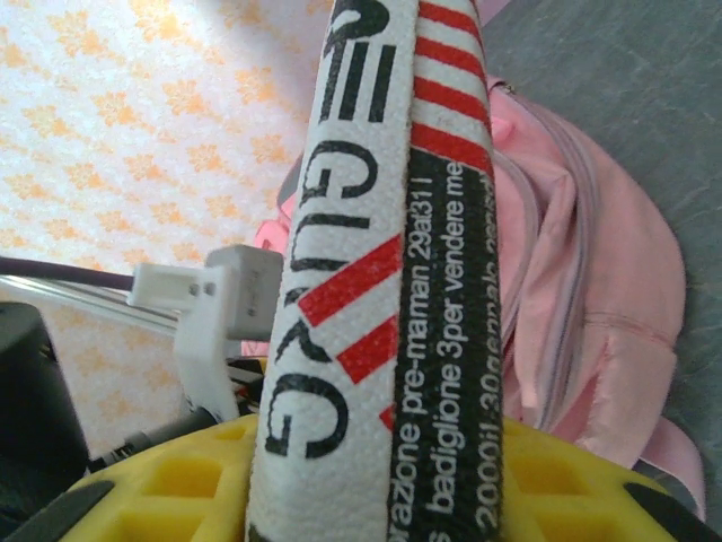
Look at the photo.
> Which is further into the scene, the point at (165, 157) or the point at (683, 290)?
point at (165, 157)
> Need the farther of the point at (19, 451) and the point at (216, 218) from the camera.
point at (216, 218)
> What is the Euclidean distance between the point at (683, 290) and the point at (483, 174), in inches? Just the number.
9.2
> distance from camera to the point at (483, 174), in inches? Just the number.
2.6
